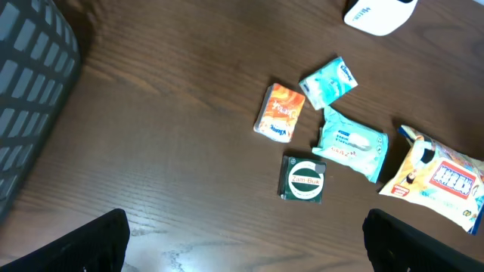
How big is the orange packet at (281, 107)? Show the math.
Real size ≈ 7.4 cm
Edge pixels: (270, 137), (288, 89)
Apparent size = √((288 − 270)² + (137 − 89)²) = 51 px
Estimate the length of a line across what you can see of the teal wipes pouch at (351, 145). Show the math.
Real size ≈ 11.2 cm
Edge pixels: (320, 130), (383, 160)
Apparent size = √((383 − 320)² + (160 − 130)²) = 70 px
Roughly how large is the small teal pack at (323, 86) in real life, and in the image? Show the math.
Real size ≈ 7.6 cm
Edge pixels: (308, 97), (349, 70)
Apparent size = √((349 − 308)² + (97 − 70)²) = 49 px
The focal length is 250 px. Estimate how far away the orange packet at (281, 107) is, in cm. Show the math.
Depth = focal length × real size ÷ apparent size = 250 × 7.4 ÷ 51 = 36.3 cm
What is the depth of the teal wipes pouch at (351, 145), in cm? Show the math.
Depth = focal length × real size ÷ apparent size = 250 × 11.2 ÷ 70 = 40.0 cm
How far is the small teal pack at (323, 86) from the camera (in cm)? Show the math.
Depth = focal length × real size ÷ apparent size = 250 × 7.6 ÷ 49 = 38.8 cm
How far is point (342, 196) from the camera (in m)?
0.402
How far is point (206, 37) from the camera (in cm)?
35.8
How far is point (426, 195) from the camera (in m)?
0.388
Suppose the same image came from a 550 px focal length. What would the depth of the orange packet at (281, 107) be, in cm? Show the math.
Depth = focal length × real size ÷ apparent size = 550 × 7.4 ÷ 51 = 79.8 cm
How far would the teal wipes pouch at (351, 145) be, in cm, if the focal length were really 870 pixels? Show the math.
Depth = focal length × real size ÷ apparent size = 870 × 11.2 ÷ 70 = 139.2 cm
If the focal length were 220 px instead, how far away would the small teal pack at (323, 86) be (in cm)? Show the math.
Depth = focal length × real size ÷ apparent size = 220 × 7.6 ÷ 49 = 34.1 cm
